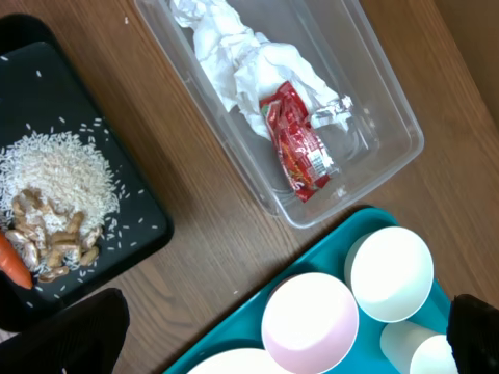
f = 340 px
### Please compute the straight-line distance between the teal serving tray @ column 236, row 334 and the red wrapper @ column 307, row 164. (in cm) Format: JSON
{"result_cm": 22.6}

